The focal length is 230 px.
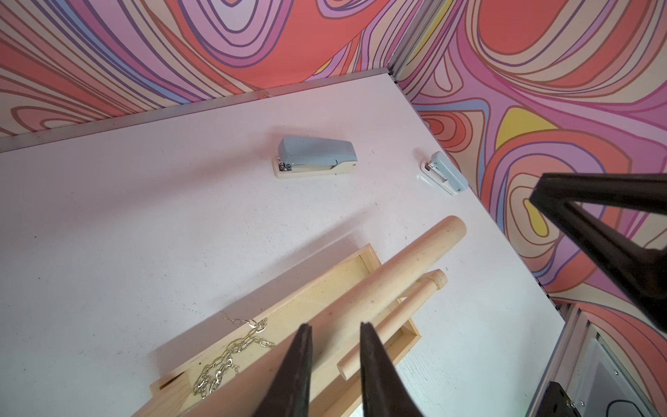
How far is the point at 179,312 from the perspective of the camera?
286 millimetres

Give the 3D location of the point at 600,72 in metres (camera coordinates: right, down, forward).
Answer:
(0.453, -0.212, 0.396)

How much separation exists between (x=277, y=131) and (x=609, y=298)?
772mm

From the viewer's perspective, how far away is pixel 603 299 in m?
0.509

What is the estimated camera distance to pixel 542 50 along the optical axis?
44.2 cm

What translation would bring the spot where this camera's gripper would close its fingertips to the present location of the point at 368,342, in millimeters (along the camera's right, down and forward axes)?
(12, -6, -14)

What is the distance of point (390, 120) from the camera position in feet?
1.851

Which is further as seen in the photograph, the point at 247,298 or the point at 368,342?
the point at 247,298

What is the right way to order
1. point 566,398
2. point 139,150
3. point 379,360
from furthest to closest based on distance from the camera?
point 566,398, point 139,150, point 379,360

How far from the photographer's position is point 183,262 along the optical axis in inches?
12.09

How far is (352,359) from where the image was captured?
0.200 m

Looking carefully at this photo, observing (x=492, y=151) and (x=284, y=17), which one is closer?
(x=284, y=17)

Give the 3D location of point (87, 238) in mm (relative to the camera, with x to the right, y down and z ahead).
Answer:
(-300, 38, 282)

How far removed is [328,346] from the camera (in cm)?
10.5

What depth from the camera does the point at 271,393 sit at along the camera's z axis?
0.062 metres

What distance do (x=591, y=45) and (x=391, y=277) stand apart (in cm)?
56.3

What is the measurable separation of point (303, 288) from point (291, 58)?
0.412 m

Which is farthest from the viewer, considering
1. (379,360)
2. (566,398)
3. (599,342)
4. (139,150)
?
(599,342)

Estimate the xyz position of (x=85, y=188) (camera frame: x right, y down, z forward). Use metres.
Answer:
(-0.321, -0.020, 0.300)

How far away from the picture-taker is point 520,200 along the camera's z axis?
0.564 metres

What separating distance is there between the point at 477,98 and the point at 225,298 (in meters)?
0.651

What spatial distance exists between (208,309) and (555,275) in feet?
2.458

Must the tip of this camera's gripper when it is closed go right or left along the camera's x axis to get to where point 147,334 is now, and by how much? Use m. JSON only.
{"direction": "left", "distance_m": 0.216}

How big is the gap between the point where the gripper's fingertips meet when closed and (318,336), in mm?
13

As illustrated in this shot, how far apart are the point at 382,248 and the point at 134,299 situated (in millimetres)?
358

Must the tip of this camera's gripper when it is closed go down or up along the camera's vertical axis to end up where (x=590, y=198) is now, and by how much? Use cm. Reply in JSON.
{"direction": "up", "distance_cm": 5.4}

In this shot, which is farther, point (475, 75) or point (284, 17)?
point (475, 75)
